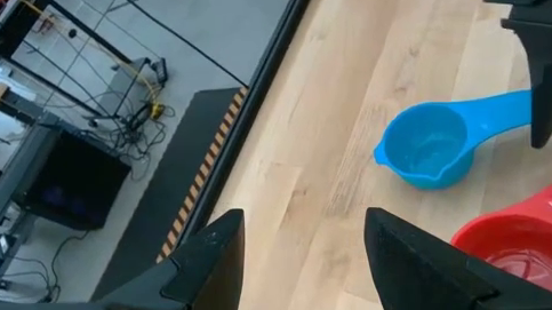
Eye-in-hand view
After rotating the image a quarter turn to the right, would the red cup located at (541, 239) sit below or above the light blue cup located at (434, 134)? Answer: below
If the gripper's shell got scuffed by the red cup located at (541, 239), which side, left or right in the camera's view, would the scuff least likely be on? Answer: left
Turn the image a quarter turn counterclockwise. Which of the light blue cup located at (434, 134) or the red cup located at (541, 239) would then be further left? Answer: the light blue cup
Sorting objects by depth in ascending order, with depth measured from the camera, which comes first, the light blue cup located at (434, 134) or the red cup located at (541, 239)? Answer: the red cup
